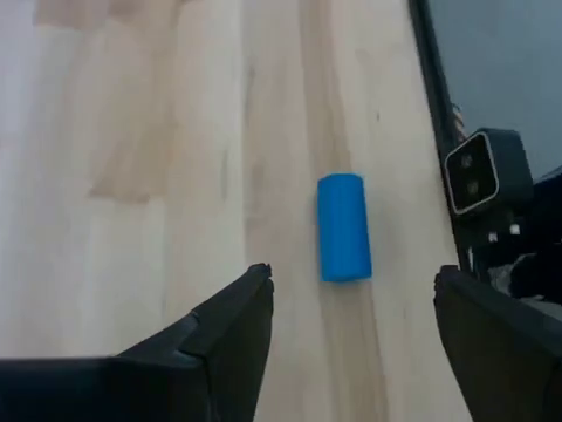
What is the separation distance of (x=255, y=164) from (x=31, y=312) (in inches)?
5.77

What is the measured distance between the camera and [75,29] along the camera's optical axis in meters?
0.268

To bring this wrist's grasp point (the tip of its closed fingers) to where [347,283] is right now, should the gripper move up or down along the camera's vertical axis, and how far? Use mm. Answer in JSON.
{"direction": "down", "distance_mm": 24}

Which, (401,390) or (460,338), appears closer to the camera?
(460,338)

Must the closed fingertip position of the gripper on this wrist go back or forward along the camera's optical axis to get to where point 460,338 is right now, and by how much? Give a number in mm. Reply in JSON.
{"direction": "back", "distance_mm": 23}

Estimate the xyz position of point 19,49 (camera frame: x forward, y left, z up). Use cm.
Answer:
(25.8, 16.5, 10.2)

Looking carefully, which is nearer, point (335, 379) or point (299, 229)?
point (335, 379)

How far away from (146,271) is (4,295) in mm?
70

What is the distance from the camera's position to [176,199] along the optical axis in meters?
0.237

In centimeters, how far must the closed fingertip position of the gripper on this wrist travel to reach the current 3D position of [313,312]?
12.3

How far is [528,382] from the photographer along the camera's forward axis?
2.37 inches

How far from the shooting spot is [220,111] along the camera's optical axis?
26.0cm

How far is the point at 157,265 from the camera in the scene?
0.734 ft

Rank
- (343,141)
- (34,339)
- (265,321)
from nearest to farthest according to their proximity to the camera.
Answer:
(265,321)
(34,339)
(343,141)

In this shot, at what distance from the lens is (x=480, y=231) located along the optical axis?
23.6cm

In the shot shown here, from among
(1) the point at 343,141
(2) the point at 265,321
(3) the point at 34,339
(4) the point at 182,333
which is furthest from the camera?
(1) the point at 343,141

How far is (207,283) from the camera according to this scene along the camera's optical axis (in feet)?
0.733

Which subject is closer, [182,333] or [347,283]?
[182,333]

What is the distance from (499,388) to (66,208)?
0.232 metres

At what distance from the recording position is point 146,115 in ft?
0.830

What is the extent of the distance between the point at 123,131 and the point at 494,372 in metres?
0.240

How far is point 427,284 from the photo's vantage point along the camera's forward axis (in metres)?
0.237

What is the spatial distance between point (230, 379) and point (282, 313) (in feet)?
0.506

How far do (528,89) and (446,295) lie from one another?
1105 millimetres

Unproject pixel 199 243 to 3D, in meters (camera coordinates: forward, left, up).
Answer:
(0.230, 0.047, -0.019)

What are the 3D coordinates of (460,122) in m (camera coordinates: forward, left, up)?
(0.275, -0.136, 0.067)

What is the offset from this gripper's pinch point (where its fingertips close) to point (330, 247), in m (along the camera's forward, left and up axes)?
(0.106, -0.007, -0.001)
